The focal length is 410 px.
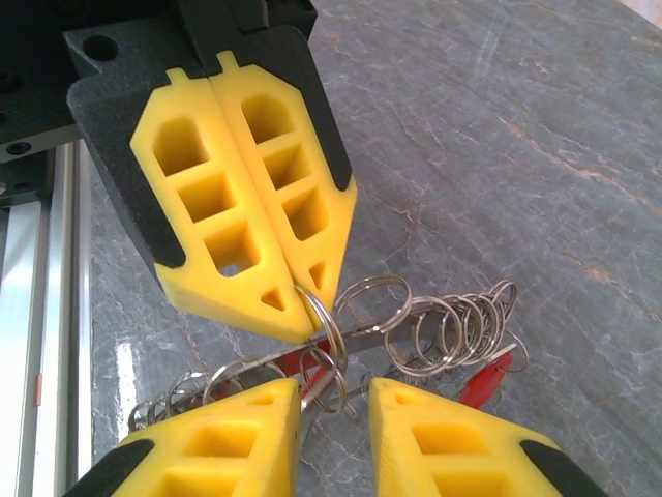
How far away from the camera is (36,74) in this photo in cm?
8.5

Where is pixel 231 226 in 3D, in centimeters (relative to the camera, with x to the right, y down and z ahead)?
(-2.2, -0.4, 8.6)

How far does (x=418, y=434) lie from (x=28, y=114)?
11.1 cm

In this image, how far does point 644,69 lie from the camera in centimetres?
47.3

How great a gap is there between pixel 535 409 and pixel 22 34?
28.7cm

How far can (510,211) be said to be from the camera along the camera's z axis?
0.337m

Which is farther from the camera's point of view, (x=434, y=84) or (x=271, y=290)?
(x=434, y=84)

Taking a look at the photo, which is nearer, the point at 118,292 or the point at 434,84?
the point at 118,292

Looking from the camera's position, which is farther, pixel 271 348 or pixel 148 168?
pixel 271 348

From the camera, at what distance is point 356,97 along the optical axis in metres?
0.415

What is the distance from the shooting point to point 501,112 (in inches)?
16.26

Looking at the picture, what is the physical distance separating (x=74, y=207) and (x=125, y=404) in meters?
0.170

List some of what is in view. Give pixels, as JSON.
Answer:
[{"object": "keyring", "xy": [455, 329]}, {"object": "red key", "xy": [302, 359]}]

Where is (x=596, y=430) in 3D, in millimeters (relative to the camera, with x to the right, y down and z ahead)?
(158, 112, 242)

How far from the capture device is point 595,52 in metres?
0.491

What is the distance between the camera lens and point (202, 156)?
0.292ft

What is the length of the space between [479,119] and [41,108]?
0.388 m

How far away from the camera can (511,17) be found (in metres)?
0.531
